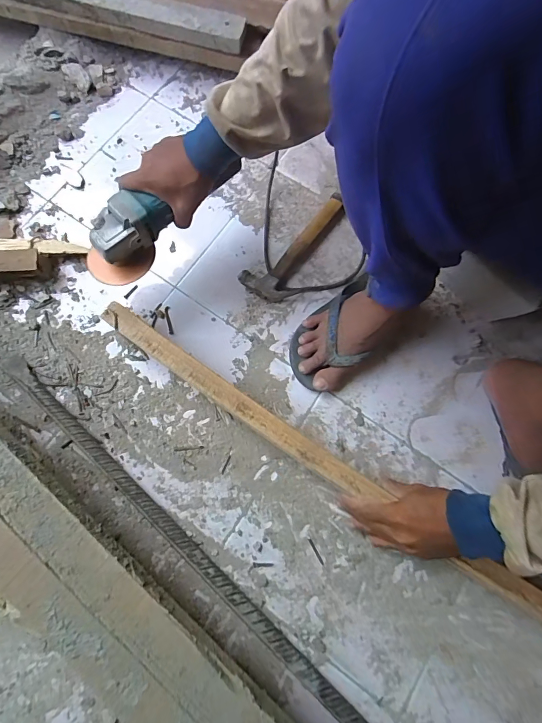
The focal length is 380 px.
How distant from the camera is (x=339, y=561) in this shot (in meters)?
0.575

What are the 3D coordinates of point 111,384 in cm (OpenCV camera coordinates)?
(-25.6, 3.2, 59.8)

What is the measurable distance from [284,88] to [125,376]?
456 millimetres

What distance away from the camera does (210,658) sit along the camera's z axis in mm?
450

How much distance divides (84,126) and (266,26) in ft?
1.281

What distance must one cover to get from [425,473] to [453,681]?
246 millimetres

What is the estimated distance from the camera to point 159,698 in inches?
17.10

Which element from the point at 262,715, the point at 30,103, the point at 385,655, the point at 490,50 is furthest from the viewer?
the point at 30,103

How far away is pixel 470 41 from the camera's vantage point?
0.553ft

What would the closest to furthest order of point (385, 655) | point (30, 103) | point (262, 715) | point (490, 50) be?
point (490, 50)
point (262, 715)
point (385, 655)
point (30, 103)

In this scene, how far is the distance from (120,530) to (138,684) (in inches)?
6.96

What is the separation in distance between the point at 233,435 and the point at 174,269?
11.61 inches

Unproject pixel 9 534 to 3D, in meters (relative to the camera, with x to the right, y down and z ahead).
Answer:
(-0.296, 0.192, 0.435)

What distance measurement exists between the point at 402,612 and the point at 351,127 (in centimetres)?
60.0

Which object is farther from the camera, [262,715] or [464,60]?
[262,715]

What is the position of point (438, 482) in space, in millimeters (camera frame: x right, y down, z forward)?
(241, 170, 602)

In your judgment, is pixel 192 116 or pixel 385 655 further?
pixel 192 116

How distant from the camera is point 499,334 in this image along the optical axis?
2.144ft

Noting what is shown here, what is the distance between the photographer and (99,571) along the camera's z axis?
442 mm

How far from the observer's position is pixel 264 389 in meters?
0.612

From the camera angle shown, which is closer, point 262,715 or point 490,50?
point 490,50

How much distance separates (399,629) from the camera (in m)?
0.566

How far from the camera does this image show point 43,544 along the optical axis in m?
0.437
